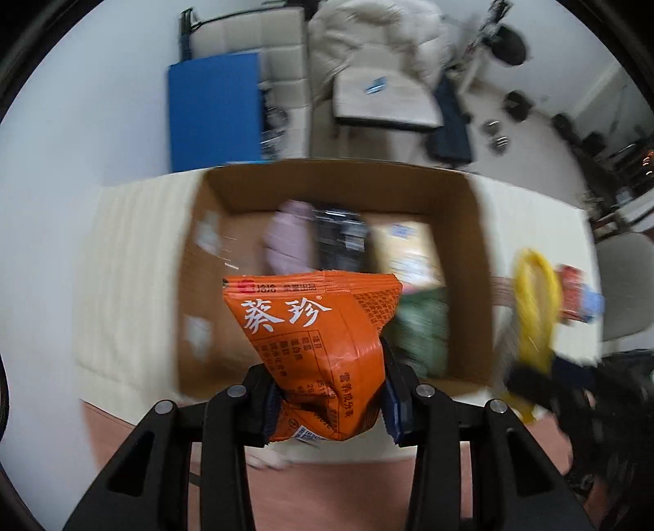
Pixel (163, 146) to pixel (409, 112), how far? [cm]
88.2 cm.
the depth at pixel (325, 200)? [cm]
32.7 cm.
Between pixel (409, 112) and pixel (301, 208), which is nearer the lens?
Pixel (301, 208).
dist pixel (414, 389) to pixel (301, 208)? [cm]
27.7 cm.
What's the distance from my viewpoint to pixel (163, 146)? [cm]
55.9 cm.
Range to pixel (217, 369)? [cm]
30.0 cm.
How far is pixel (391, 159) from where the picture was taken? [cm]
121.6 cm.
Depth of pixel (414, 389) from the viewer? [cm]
8.0 cm.
